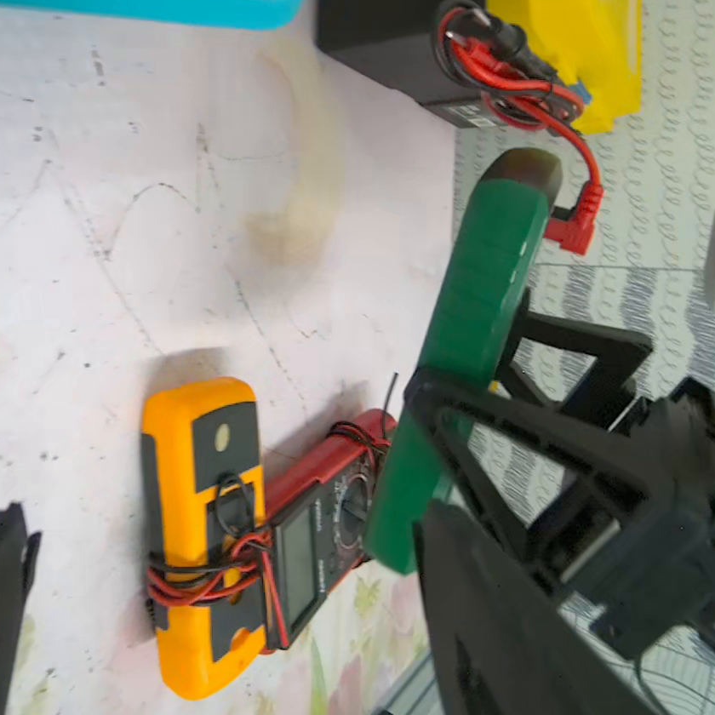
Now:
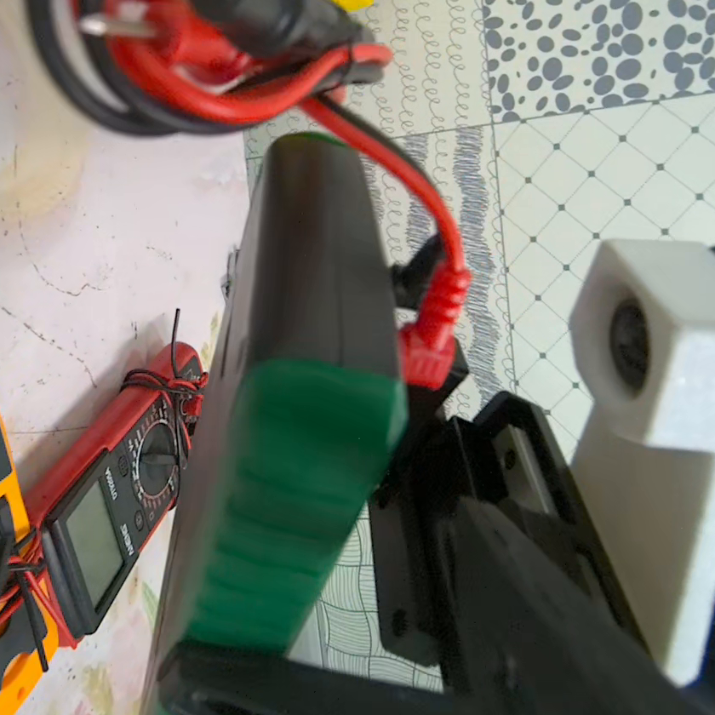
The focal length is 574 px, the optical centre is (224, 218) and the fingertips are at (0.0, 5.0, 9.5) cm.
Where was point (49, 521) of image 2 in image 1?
[273, 523]
